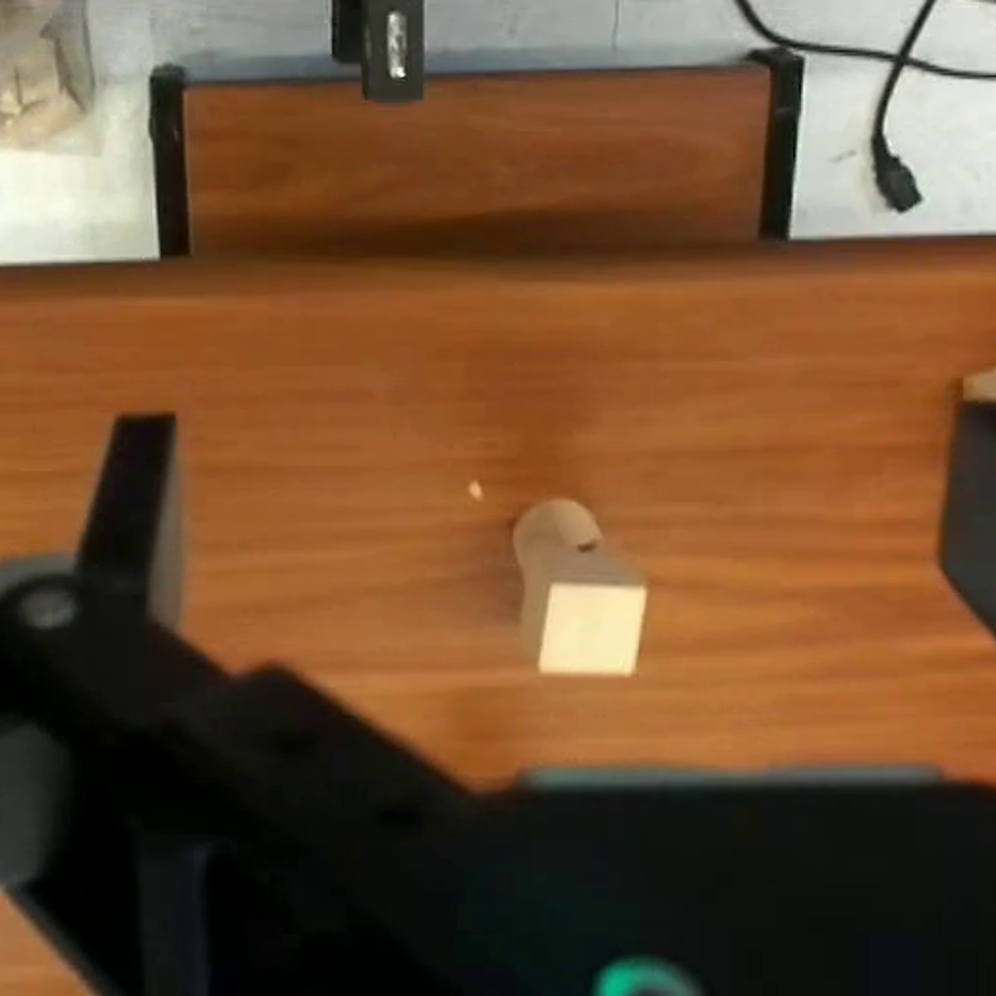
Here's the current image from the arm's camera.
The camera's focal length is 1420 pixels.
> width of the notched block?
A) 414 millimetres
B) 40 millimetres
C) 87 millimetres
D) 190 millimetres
B)
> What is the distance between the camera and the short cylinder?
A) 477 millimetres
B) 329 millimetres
A)
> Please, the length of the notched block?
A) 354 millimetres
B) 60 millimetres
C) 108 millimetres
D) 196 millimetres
B)
